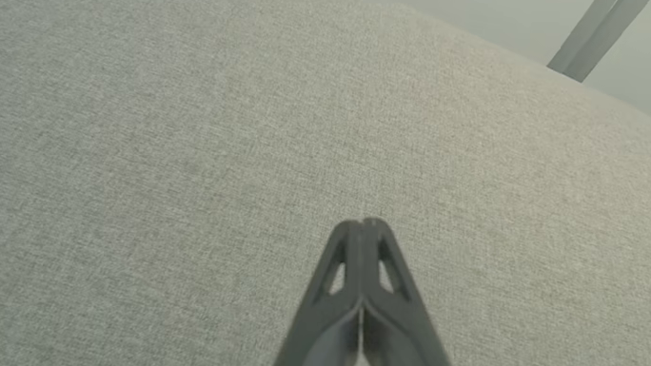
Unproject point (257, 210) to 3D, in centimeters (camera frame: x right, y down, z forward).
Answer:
(-3.1, 1.3, 21.7)

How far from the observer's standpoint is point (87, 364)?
159 mm

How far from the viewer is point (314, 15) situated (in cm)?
36.5

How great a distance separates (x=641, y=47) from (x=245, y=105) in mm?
747

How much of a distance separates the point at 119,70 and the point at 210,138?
67mm

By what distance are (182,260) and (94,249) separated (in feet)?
0.109

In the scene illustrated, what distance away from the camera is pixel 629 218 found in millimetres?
302

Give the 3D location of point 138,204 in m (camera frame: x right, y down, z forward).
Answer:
(-0.080, 0.009, 0.202)

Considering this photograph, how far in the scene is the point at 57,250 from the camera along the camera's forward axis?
0.591ft

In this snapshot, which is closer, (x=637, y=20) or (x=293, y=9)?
(x=293, y=9)

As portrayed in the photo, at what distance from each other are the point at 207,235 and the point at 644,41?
31.79 inches

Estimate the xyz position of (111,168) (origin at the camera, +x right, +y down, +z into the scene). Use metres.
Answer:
(-0.095, -0.006, 0.211)

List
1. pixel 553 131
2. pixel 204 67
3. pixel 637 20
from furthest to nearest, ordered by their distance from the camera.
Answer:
1. pixel 637 20
2. pixel 553 131
3. pixel 204 67

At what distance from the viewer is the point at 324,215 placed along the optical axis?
0.225 metres

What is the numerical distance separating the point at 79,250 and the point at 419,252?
0.491ft

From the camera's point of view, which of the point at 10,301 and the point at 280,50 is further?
the point at 280,50

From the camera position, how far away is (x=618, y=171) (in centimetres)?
34.0

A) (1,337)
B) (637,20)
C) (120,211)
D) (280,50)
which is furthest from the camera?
(637,20)

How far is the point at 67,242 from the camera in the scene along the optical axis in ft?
0.601

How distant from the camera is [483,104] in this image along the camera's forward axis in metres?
0.347

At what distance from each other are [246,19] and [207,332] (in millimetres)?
229

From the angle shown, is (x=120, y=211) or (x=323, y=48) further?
(x=323, y=48)

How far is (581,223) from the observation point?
28.0cm
